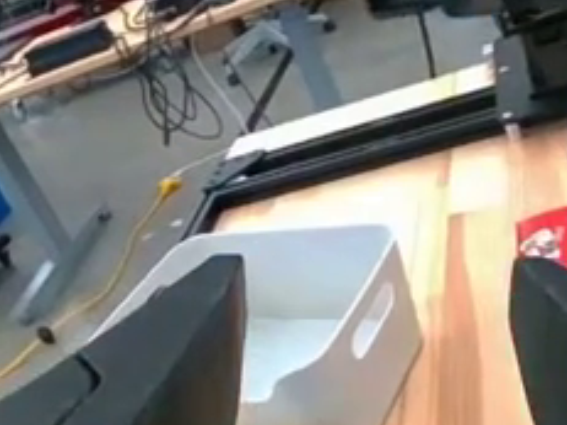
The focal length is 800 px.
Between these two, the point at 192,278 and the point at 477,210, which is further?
the point at 477,210

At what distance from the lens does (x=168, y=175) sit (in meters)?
3.48

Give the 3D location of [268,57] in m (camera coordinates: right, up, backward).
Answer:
(-0.075, 0.803, -4.070)

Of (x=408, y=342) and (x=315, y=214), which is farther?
(x=315, y=214)

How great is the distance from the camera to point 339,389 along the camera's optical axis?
17.62 inches

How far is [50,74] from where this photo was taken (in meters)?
2.26

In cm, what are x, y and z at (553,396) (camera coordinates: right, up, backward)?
(3.1, -2.1, -9.2)

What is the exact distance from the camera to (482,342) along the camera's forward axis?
0.51 m

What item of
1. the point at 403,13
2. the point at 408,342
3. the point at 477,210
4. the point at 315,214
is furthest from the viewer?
the point at 315,214

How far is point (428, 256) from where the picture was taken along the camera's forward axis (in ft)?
2.00

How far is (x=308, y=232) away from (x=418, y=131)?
25.5cm

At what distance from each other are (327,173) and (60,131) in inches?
163.22

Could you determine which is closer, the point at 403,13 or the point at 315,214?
the point at 403,13

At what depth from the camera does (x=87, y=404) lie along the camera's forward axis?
6.8cm

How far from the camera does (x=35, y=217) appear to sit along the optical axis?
3.07 m

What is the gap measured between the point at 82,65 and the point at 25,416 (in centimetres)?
227.7

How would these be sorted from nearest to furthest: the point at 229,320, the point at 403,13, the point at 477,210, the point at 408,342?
the point at 229,320 < the point at 403,13 < the point at 408,342 < the point at 477,210

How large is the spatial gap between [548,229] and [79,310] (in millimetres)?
2541

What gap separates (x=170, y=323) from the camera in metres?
0.08

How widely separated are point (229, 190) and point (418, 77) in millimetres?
2475

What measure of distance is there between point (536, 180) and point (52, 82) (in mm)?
1872

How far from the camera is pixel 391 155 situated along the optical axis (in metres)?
0.77

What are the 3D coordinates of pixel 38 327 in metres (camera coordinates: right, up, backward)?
(-0.817, -0.379, -2.705)
